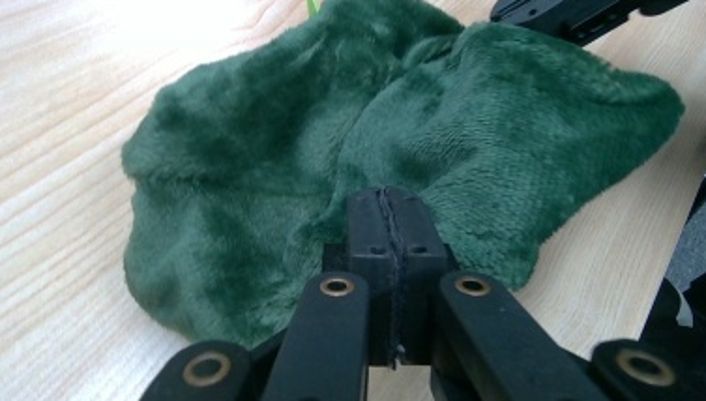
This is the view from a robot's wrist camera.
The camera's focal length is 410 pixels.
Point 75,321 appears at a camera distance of 147 mm.
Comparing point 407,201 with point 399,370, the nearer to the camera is point 407,201.
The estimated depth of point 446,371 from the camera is 75 mm.
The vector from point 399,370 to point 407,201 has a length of 91 mm.
